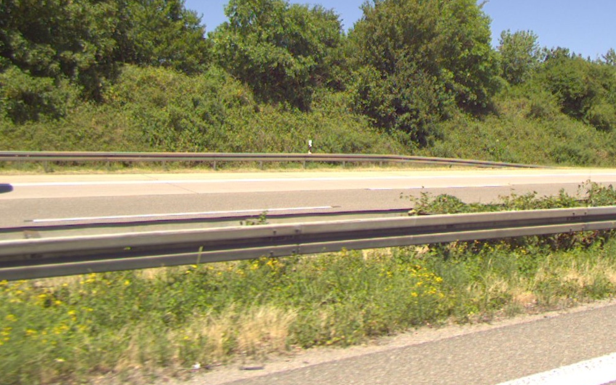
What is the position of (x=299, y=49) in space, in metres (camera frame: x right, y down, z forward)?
(-0.42, -7.48, 32.61)

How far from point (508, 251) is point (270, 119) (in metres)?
24.3

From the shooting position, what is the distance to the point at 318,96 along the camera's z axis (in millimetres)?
33079

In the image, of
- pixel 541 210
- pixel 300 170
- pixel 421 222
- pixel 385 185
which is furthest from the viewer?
pixel 300 170

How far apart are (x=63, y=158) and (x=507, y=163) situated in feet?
74.9

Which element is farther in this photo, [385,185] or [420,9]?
[420,9]

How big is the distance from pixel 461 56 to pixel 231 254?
35.5 metres

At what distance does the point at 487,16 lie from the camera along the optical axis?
37.8 meters

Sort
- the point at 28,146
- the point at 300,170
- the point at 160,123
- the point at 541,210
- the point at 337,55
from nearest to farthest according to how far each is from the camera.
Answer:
the point at 541,210
the point at 28,146
the point at 300,170
the point at 160,123
the point at 337,55

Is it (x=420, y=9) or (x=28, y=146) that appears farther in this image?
(x=420, y=9)

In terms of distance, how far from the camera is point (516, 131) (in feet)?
122

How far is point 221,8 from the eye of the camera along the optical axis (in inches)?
1262

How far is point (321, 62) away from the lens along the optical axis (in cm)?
3535

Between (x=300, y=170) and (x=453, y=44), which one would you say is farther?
(x=453, y=44)

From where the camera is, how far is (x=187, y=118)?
28.0 m

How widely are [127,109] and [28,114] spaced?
13.1 meters

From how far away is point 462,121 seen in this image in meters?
36.1

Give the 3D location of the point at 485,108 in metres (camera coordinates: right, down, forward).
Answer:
(11.69, -5.30, 38.88)

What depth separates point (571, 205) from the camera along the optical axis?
286 inches

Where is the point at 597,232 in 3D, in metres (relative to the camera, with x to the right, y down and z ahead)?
(3.82, 0.51, 7.80)

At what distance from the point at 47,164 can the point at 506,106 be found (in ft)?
104

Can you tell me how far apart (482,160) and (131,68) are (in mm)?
17914

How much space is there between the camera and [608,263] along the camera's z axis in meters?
6.67
